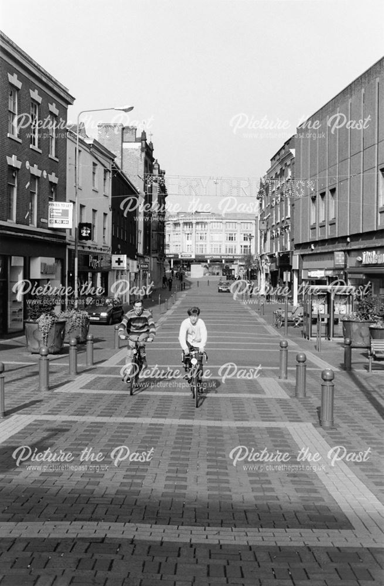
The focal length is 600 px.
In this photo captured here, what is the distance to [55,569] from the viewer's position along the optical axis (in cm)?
458

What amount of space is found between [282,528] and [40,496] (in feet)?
8.07

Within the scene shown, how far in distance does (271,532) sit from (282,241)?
47.8 metres

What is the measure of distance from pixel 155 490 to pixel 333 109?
29.5m

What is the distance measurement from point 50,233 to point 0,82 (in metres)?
7.02

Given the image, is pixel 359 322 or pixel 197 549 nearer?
pixel 197 549

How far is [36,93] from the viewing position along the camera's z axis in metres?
25.1

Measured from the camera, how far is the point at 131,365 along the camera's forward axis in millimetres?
11805

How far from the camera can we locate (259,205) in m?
73.9

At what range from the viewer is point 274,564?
4.72m

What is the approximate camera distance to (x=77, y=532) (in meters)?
5.24

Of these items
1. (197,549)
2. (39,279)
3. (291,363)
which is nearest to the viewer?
(197,549)

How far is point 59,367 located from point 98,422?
6.10 meters

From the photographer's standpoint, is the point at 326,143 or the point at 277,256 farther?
the point at 277,256

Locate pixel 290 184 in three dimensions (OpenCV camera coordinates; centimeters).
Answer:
(680, -751, 4175)

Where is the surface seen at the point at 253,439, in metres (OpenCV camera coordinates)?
(0.86, 2.05, 8.47)

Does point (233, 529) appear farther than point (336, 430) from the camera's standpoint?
No

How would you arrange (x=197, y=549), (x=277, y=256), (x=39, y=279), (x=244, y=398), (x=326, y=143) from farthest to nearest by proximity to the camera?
(x=277, y=256), (x=326, y=143), (x=39, y=279), (x=244, y=398), (x=197, y=549)

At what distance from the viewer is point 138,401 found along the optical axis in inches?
436

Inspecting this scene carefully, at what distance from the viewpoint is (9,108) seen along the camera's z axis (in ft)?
74.8

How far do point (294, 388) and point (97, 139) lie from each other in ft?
177

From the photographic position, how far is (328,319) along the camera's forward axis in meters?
23.6

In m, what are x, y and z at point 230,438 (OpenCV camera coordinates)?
(0.55, 2.05, 8.56)
